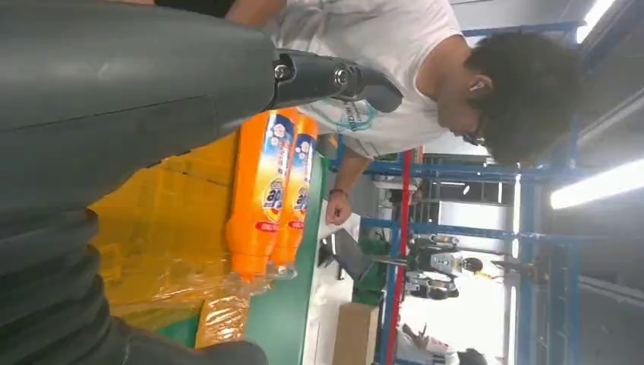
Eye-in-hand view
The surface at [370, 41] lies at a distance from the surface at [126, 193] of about 45.9 cm.
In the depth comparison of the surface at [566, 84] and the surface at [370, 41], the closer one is the surface at [566, 84].
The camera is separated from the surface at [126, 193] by 31.2 cm.
